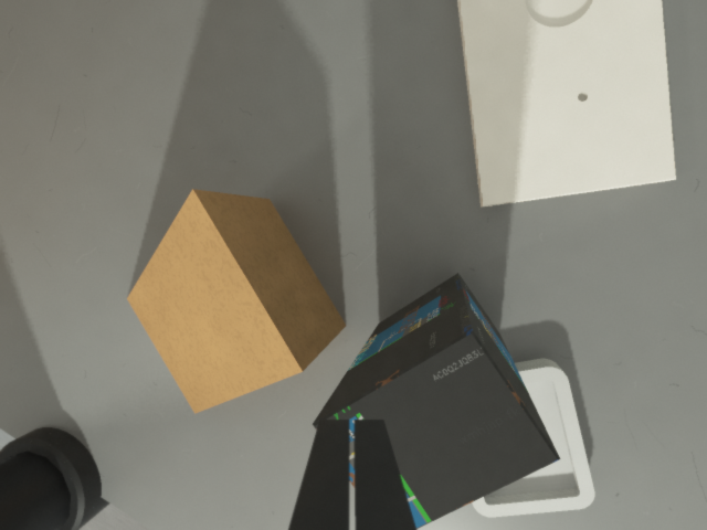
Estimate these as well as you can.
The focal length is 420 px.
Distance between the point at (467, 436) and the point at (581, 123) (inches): 7.5 inches
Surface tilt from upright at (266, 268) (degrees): 0 degrees
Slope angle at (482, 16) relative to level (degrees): 0 degrees
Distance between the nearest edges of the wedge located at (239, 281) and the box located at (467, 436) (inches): 0.9 inches
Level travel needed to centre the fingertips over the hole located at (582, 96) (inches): 5.8 inches
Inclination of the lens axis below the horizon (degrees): 76 degrees
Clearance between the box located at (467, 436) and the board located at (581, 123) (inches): 1.7 inches
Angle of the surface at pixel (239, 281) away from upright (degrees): 57 degrees
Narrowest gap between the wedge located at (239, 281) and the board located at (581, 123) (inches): 4.5 inches
